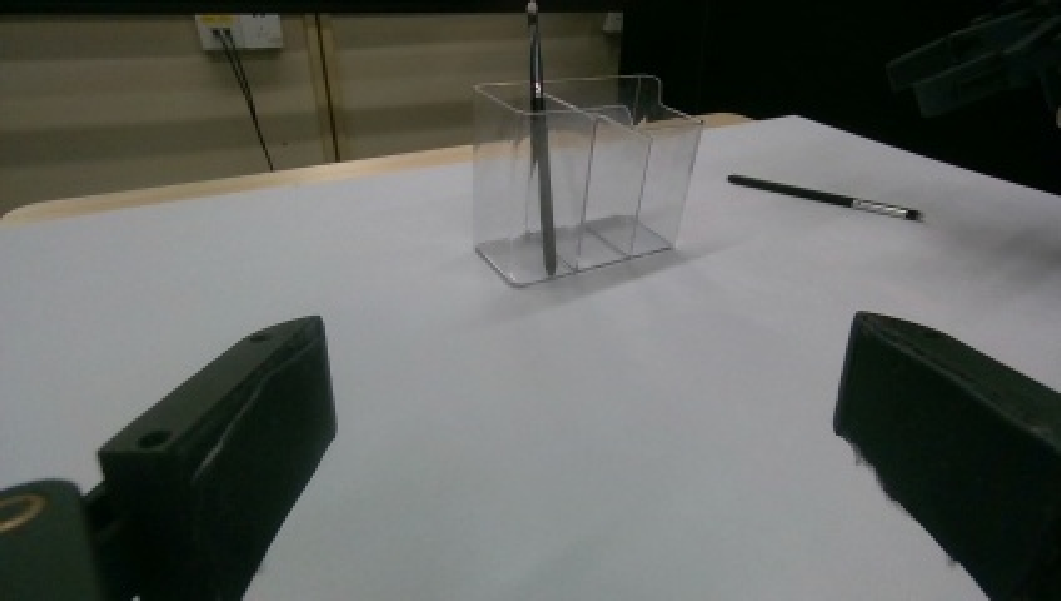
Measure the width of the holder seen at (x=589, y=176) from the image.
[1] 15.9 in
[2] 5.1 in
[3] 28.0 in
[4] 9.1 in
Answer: 2
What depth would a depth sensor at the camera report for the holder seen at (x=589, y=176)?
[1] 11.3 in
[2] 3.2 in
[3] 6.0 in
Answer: 1
